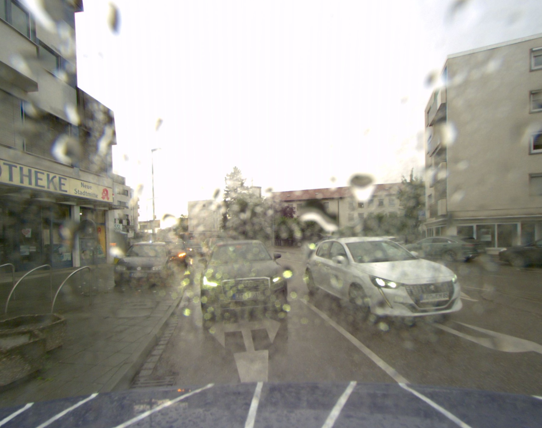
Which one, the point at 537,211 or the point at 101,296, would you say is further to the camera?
the point at 537,211

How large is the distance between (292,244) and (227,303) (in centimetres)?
3645

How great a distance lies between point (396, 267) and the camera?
4.61m

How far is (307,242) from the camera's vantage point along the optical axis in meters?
37.6

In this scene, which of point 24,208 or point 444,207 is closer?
point 24,208

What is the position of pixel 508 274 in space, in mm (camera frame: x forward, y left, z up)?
(11386, -9617, -2492)

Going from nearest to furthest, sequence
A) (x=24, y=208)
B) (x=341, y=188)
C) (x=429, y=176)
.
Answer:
(x=24, y=208), (x=429, y=176), (x=341, y=188)

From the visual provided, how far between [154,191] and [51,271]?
9.80 meters

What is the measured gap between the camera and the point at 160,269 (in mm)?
8636

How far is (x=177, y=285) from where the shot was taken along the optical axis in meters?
9.94

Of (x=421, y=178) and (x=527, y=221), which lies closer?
(x=527, y=221)

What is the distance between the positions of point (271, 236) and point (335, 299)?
3978cm

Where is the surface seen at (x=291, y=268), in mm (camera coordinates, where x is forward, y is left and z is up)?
(13591, -969, -2755)

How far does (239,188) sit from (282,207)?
43.3 feet

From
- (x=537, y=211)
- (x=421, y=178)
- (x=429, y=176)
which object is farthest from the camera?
(x=421, y=178)

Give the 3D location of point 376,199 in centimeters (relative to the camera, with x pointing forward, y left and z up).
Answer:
(5584, -2063, 259)

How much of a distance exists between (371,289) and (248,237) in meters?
47.2

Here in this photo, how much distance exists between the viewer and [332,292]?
19.0 feet

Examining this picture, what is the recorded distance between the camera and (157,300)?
7.23m

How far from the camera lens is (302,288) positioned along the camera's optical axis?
28.1 ft

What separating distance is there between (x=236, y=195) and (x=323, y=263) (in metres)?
57.8

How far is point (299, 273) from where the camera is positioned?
37.8ft

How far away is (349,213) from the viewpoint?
2248 inches
